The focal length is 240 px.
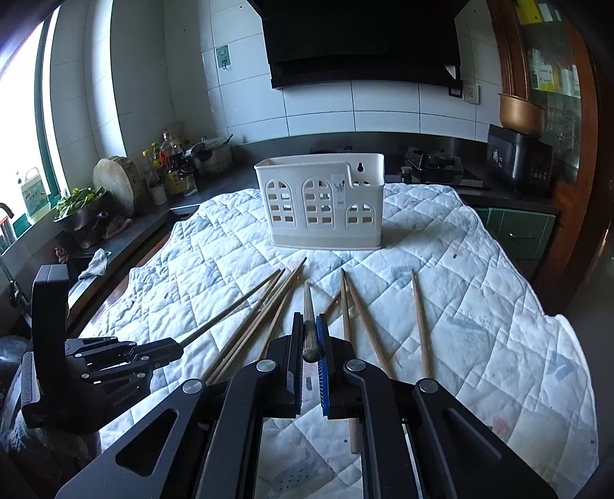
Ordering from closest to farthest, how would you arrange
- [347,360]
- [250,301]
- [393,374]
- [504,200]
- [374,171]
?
[347,360] < [393,374] < [250,301] < [374,171] < [504,200]

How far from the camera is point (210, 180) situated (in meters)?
1.004

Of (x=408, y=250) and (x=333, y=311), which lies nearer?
(x=333, y=311)

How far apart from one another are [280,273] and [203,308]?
12.5 cm

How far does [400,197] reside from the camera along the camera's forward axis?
20.89 inches

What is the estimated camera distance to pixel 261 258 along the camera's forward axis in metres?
0.390

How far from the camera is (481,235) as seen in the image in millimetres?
366

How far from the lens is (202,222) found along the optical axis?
53.8 centimetres

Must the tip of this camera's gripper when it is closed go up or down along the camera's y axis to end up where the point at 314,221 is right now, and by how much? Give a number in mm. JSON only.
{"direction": "up", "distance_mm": 99}

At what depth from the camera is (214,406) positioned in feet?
0.207

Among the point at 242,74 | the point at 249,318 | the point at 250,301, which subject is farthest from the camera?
the point at 242,74

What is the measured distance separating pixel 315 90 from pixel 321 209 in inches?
36.32

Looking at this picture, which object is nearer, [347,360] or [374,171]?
[347,360]

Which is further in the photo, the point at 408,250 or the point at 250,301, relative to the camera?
the point at 408,250

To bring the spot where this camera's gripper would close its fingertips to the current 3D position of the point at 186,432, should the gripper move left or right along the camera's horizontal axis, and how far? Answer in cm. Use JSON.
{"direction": "left", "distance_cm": 3.3}

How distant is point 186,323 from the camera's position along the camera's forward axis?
0.939ft

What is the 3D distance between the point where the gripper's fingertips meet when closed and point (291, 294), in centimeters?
18.6

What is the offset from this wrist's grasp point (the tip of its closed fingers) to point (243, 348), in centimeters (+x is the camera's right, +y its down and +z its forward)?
(-7.0, 5.9, 11.3)

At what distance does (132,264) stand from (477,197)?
1.127m

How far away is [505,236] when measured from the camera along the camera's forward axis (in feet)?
2.058

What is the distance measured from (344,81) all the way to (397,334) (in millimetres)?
1116

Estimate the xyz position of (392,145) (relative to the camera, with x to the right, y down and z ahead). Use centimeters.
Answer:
(42.0, -56.1, 99.2)

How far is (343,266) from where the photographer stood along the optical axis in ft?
1.141

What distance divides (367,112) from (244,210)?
0.820 metres

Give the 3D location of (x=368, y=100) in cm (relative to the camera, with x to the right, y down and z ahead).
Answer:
(29.6, -76.1, 90.0)

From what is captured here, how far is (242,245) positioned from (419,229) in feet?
1.103

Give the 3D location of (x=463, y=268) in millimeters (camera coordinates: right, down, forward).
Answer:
(241, 11, 304)
